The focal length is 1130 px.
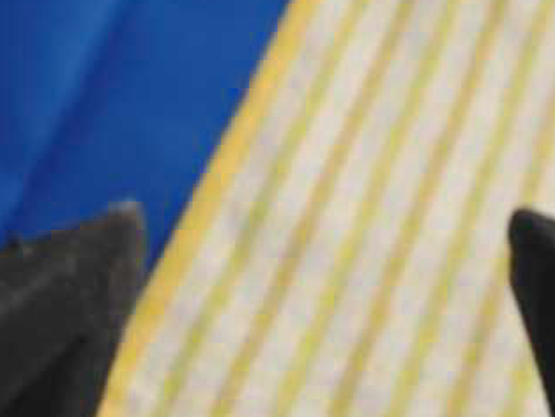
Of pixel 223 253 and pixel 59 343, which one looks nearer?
pixel 59 343

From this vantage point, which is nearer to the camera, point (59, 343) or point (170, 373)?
point (59, 343)

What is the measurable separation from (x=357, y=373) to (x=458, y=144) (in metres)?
0.072

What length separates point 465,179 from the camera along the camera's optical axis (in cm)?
30.2

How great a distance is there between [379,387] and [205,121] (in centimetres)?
9.1

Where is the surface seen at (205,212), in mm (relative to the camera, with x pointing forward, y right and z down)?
(301, -19, 1)

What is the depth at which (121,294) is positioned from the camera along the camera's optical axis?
153mm

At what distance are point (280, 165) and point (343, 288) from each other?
4.0 cm

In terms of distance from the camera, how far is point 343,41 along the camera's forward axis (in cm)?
32.5

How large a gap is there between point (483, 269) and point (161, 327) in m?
0.084

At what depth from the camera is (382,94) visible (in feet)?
1.037

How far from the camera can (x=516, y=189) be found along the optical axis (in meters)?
0.300

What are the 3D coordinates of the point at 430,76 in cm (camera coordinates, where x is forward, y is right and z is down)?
(31.8, 4.3, -3.7)

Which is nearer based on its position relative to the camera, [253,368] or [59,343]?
[59,343]

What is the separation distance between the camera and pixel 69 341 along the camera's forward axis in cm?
13.3

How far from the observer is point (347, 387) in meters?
0.276

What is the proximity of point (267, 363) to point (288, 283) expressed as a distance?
0.87 inches

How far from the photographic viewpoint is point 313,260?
293mm

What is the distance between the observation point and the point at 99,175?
30.7 cm

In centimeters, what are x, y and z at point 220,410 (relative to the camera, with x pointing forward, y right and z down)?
(27.5, -1.4, 4.9)

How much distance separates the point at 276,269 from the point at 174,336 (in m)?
0.032
